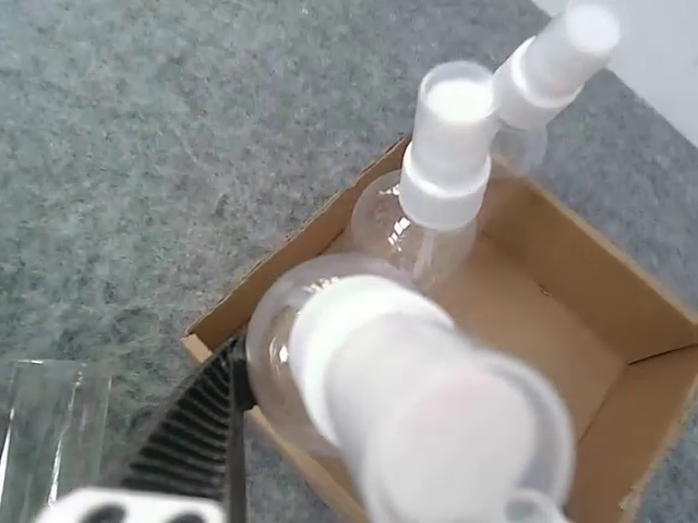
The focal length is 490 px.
Range to the point at (653,343)?
A. 5.0 in B. 2.7 in C. 9.4 in
Answer: C
Is the point at (23,248) out past 5 in from the camera?
A. Yes B. No
Answer: A
So is the point at (112,401) further from the camera than 5 in, would you say?
A. Yes B. No
Answer: A
More than 9 in between the camera and the point at (513,145)?
A. No B. Yes
Answer: A
Check whether the distance from the camera to the point at (450,50) exceeds 20 in.
A. Yes B. No
Answer: B
Tell me the distance from the viewpoint to the point at (509,83).
A. 5.9 in B. 2.9 in C. 12.0 in D. 24.2 in
Answer: A
How much is the distance from the point at (514,78) to the point at (23,248)?
A. 8.6 in B. 5.3 in C. 14.1 in D. 3.2 in
Answer: A
